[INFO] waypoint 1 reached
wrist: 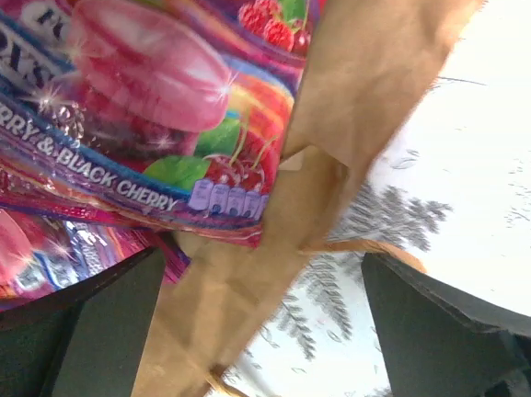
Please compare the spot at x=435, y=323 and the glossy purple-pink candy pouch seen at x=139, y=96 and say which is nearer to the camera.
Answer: the spot at x=435, y=323
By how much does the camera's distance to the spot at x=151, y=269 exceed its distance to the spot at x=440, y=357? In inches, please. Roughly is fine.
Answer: around 2 in
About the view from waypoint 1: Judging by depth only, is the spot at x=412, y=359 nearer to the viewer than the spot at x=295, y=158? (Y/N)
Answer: Y
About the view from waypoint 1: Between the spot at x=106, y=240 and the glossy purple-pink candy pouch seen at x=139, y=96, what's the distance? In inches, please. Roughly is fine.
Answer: around 3 in
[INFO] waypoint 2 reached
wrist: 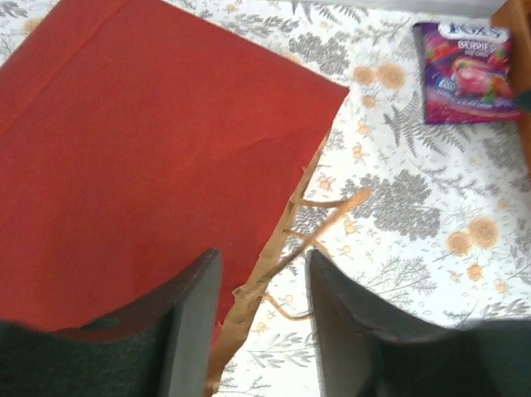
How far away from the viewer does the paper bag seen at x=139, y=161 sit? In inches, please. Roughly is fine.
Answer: around 10 in
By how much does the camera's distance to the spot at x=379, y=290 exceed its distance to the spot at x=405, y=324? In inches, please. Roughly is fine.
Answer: around 13 in
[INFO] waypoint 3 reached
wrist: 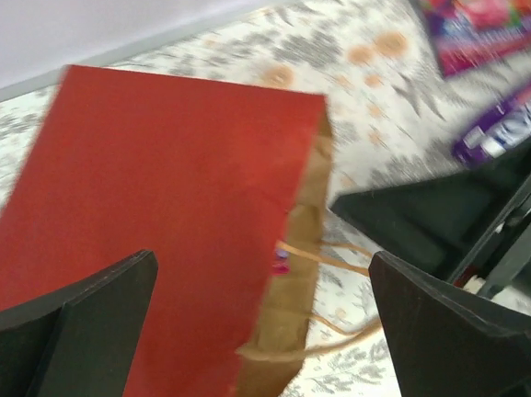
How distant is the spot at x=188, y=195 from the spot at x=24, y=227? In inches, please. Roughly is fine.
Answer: around 6 in
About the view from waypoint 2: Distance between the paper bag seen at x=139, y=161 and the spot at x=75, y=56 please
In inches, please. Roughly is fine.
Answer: around 5 in
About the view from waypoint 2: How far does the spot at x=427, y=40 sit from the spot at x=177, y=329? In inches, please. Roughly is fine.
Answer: around 21 in
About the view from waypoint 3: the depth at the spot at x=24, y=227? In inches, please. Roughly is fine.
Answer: around 11 in
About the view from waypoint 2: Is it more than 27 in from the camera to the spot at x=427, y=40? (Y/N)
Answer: N
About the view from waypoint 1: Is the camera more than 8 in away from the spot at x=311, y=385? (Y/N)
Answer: N
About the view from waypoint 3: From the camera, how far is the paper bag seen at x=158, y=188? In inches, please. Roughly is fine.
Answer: around 10 in
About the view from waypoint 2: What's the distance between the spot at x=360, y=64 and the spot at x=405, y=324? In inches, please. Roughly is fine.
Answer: around 19 in
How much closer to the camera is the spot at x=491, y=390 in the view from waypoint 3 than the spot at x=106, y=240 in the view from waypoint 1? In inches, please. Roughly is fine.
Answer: 3 in
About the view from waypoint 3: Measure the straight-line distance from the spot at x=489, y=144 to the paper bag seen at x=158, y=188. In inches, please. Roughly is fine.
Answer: around 13 in
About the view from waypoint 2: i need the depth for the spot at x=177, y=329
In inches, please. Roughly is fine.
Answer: around 3 in
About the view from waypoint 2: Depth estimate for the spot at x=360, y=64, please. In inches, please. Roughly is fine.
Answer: around 19 in
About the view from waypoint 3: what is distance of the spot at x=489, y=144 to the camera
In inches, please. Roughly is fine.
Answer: around 14 in
